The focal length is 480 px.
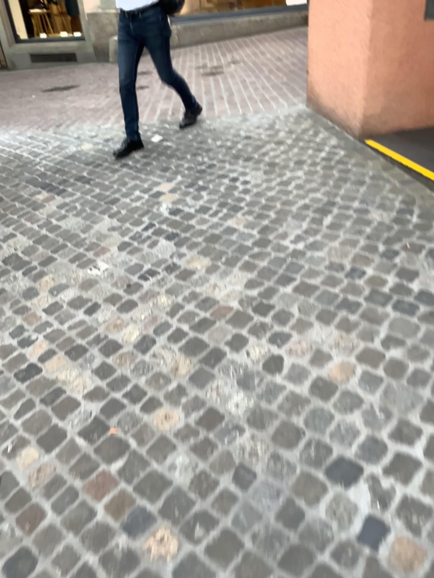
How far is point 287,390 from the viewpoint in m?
1.70

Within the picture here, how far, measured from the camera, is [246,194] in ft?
9.34

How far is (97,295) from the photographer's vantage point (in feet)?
7.62

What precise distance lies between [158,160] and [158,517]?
8.43ft

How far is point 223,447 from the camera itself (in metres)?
1.57

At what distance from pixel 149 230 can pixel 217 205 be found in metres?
0.42

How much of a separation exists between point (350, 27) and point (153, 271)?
85.7 inches

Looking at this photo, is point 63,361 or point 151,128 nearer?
point 63,361

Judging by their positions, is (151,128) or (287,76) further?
(287,76)

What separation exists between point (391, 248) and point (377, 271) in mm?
180

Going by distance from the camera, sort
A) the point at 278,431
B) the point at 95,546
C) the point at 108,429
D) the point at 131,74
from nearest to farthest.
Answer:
the point at 95,546
the point at 278,431
the point at 108,429
the point at 131,74

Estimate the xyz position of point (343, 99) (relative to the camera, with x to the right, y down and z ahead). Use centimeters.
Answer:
(91, -132, 343)

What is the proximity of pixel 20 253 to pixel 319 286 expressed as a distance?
1.71m

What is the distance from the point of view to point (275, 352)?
1850 millimetres

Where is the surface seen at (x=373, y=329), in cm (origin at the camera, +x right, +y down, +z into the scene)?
(61, 18, 186)

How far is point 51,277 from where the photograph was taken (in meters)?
2.50

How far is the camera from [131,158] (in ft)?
11.6

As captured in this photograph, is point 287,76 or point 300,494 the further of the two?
point 287,76

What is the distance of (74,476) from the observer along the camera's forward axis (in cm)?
156

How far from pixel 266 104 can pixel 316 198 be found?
5.80ft

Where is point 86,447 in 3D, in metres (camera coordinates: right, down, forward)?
(-0.45, 0.56, 1.64)

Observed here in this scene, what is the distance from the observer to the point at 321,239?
7.81ft

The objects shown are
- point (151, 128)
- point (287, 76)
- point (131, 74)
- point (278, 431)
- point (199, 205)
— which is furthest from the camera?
point (287, 76)
